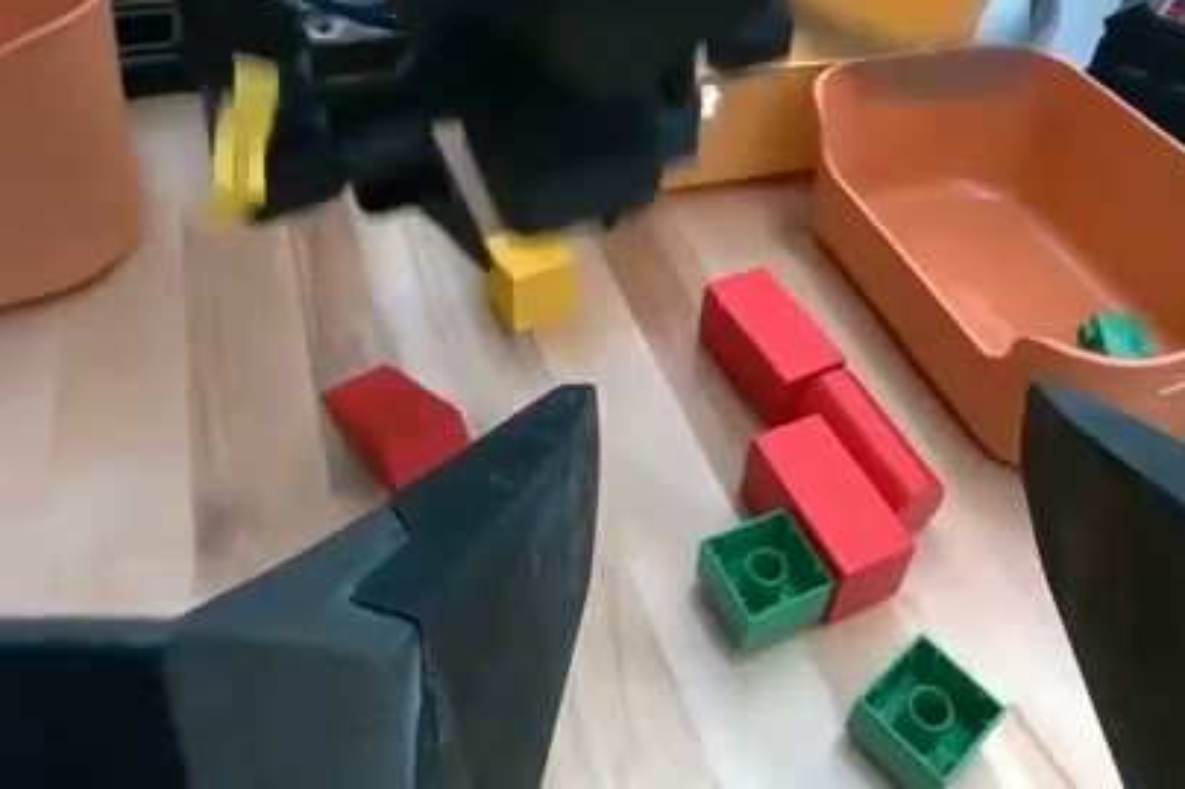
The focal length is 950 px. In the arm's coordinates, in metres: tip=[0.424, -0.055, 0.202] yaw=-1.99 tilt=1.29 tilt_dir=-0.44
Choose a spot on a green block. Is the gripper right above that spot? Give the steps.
Green block: pixel (764, 573)
Spot straight below the gripper: below the image
Error right in the image ≈ 0.020 m
Error up in the image ≈ 0.113 m
Image right, in the arm's axes = (cos(yaw), sin(yaw)) = (cos(-1.99), sin(-1.99)) = (-0.407, -0.913)
Image up, in the arm's axes = (-sin(yaw), cos(yaw)) = (0.913, -0.407)
Move = error right × image right + error up × image up = 0.020 × (-0.407, -0.913) + 0.113 × (0.913, -0.407) = (0.095, -0.064) m
Target = tip + move = (0.424, -0.055) + (0.095, -0.064) = (0.519, -0.119) m
Length of the move = √(0.095² + (-0.064)²) = 0.115 m
Lined up (within 0.02 m)? 0.115 ≥ 0.02, so no
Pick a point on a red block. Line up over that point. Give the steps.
Red block: pixel (808, 479)
Spot straight below the gripper: below the image
Error right in the image ≈ 0.034 m
Error up in the image ≈ 0.138 m
Image right, in the arm's axes = (cos(yaw), sin(yaw)) = (cos(-1.99), sin(-1.99)) = (-0.407, -0.913)
Image up, in the arm's axes = (-sin(yaw), cos(yaw)) = (0.913, -0.407)
Move = error right × image right + error up × image up = 0.034 × (-0.407, -0.913) + 0.138 × (0.913, -0.407) = (0.112, -0.087) m
Target = tip + move = (0.424, -0.055) + (0.112, -0.087) = (0.536, -0.142) m
Length of the move = √(0.112² + (-0.087)²) = 0.142 m
Lined up before moving (within 0.02 m)? 0.142 ≥ 0.02, so no
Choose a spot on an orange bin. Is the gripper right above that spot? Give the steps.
Orange bin: pixel (1016, 212)
Spot straight below the gripper: below the image
Error right in the image ≈ 0.161 m
Error up in the image ≈ 0.340 m
Image right, in the arm's axes = (cos(yaw), sin(yaw)) = (cos(-1.99), sin(-1.99)) = (-0.407, -0.913)
Image up, in the arm's axes = (-sin(yaw), cos(yaw)) = (0.913, -0.407)
Move = error right × image right + error up × image up = 0.161 × (-0.407, -0.913) + 0.340 × (0.913, -0.407) = (0.245, -0.285) m
Target = tip + move = (0.424, -0.055) + (0.245, -0.285) = (0.669, -0.340) m
Length of the move = √(0.245² + (-0.285)²) = 0.376 m
Lined up (within 0.02 m)? 0.376 ≥ 0.02, so no
